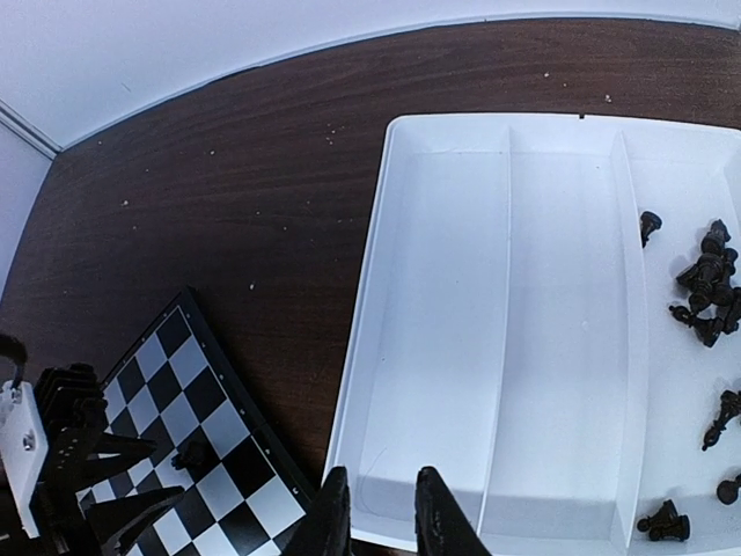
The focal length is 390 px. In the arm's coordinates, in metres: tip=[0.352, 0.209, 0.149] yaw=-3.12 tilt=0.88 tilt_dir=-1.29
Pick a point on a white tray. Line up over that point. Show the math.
White tray: at (521, 358)
Where the gripper would land: (452, 459)
Error right in the image: about 0.045 m
Error up in the image: about 0.056 m
Image right, in the arm's axes = (cos(yaw), sin(yaw)) = (cos(-3.12), sin(-3.12)) = (-1.000, -0.022)
Image up, in the arm's axes = (-sin(yaw), cos(yaw)) = (0.022, -1.000)
Move = error right * image right + error up * image up = 0.045 * (-1.000, -0.022) + 0.056 * (0.022, -1.000) = (-0.044, -0.057) m
Target = tip + move = (0.352, 0.209) + (-0.044, -0.057) = (0.308, 0.152) m
Distance to move = sqrt((-0.044)^2 + (-0.057)^2) = 0.072 m
Lined up before the move (within 0.02 m)? 0.072 >= 0.02, so no
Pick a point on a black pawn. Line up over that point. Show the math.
Black pawn: at (650, 220)
Where the gripper would land: (452, 459)
Error right in the image: about 0.147 m
Error up in the image: about 0.128 m
Image right, in the arm's axes = (cos(yaw), sin(yaw)) = (cos(-3.12), sin(-3.12)) = (-1.000, -0.022)
Image up, in the arm's axes = (-sin(yaw), cos(yaw)) = (0.022, -1.000)
Move = error right * image right + error up * image up = 0.147 * (-1.000, -0.022) + 0.128 * (0.022, -1.000) = (-0.144, -0.131) m
Target = tip + move = (0.352, 0.209) + (-0.144, -0.131) = (0.208, 0.078) m
Distance to move = sqrt((-0.144)^2 + (-0.131)^2) = 0.195 m
Lined up before the move (within 0.02 m)? 0.195 >= 0.02, so no
